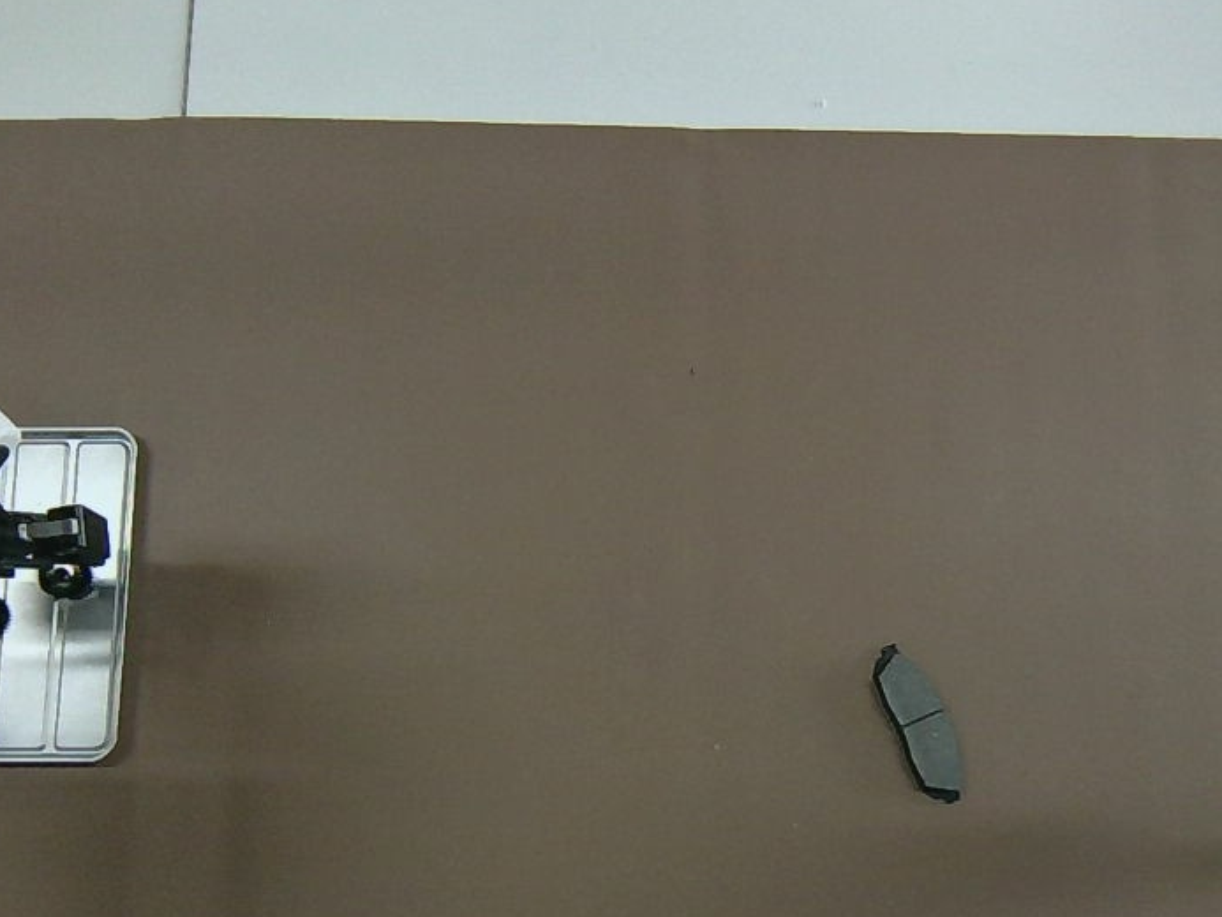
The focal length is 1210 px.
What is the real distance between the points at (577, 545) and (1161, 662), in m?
0.435
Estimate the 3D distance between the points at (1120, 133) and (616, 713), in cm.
59.2
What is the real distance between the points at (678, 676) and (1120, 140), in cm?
53.7
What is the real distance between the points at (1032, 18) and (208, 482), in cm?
73.1
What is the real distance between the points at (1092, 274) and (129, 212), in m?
0.736
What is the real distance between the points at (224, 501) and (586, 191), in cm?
35.8
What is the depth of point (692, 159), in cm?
92.7
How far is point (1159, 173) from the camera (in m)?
0.928
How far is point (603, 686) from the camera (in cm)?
87.0
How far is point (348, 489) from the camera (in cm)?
88.9
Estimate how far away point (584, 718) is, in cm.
86.4
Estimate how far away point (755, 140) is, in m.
0.930
